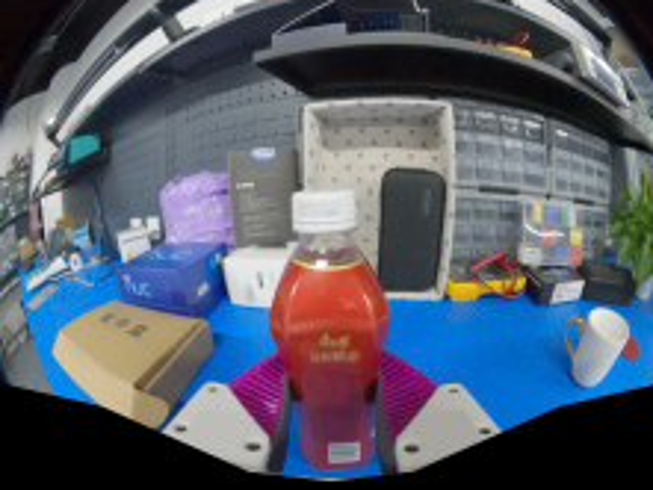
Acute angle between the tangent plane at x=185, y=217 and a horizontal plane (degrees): 85
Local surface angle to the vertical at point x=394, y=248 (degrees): 2
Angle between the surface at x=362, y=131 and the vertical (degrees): 1
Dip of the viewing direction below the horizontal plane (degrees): 16
